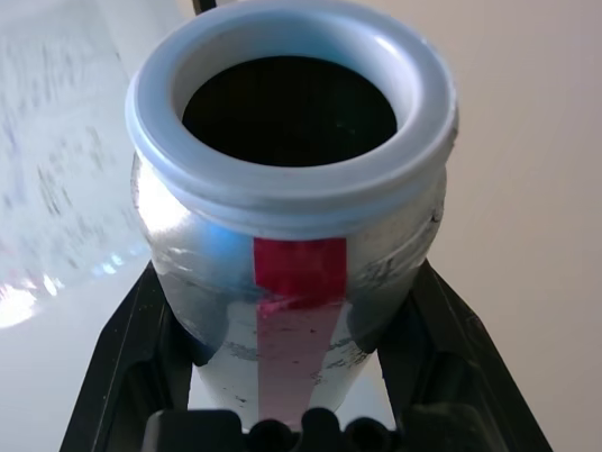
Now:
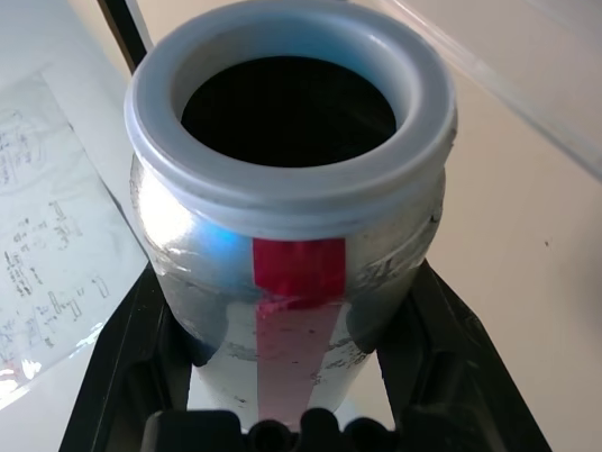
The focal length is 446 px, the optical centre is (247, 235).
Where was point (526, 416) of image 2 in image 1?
on the gripper
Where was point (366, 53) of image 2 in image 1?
moved
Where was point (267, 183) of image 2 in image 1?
moved
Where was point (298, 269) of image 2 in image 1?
on the gripper
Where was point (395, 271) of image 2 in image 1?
on the gripper
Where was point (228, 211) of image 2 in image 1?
moved
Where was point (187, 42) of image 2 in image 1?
moved
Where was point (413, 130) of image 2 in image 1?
on the gripper
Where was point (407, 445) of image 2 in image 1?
on the gripper
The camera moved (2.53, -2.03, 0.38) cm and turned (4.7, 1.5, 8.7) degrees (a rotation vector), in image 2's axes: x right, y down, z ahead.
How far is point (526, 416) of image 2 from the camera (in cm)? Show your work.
Same point in image 1: it moves with the camera, so can't triangulate
Depth ~ 6.7 cm
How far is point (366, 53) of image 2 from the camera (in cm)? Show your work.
Same point in image 1: it moved, so can't triangulate
Depth ~ 7.3 cm
